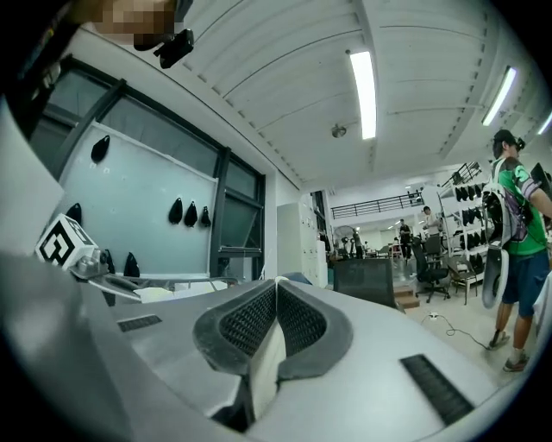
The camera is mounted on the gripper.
**Question:** The surface at [271, 157]: how much farther than the surface at [163, 232]?
**Answer:** 4.2 ft

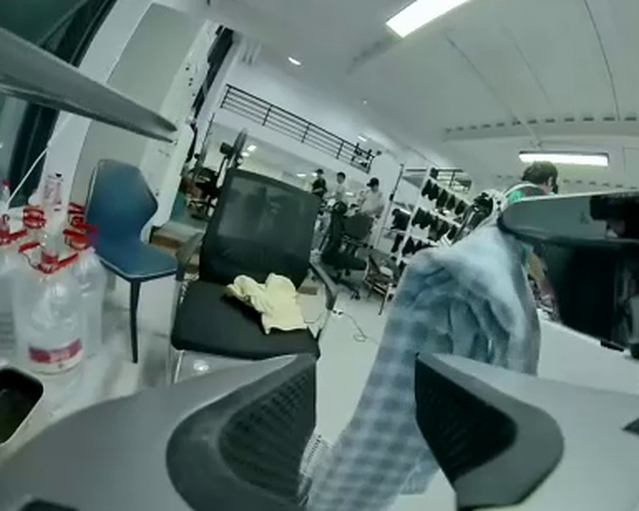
**Question:** The surface at [445, 75]: how much farther than the surface at [163, 291]?
**Answer:** 1.4 ft

